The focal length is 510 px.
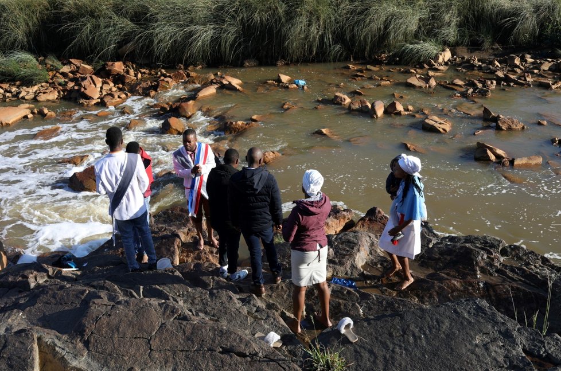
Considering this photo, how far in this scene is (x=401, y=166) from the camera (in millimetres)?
4570

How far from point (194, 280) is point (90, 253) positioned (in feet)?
7.05

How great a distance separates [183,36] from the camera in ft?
53.2

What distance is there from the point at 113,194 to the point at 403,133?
7326 mm

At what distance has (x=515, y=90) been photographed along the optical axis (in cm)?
1348

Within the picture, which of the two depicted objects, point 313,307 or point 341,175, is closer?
point 313,307

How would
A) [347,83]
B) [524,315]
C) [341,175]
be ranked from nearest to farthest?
[524,315], [341,175], [347,83]

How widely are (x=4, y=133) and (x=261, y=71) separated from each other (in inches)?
297

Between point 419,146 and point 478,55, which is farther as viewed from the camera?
point 478,55

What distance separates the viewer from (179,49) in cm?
1639

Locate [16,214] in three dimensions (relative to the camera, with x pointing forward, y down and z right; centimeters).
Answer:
(842, 49, -438)

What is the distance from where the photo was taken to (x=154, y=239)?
611 cm

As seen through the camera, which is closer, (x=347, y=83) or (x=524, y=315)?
(x=524, y=315)

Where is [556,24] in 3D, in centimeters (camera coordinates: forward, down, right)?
(1652, -525, 897)

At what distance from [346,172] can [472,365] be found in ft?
19.8

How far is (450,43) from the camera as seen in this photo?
16922mm

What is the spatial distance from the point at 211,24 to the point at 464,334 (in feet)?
47.6

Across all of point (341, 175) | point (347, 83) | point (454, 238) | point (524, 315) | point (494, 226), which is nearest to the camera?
point (524, 315)

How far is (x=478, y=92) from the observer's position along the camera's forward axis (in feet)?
43.4

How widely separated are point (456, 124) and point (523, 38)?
785cm

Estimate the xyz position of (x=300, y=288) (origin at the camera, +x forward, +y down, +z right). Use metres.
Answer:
(4.14, 0.84, 0.16)

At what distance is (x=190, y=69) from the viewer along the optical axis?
53.2ft

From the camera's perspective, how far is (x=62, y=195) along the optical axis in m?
9.05
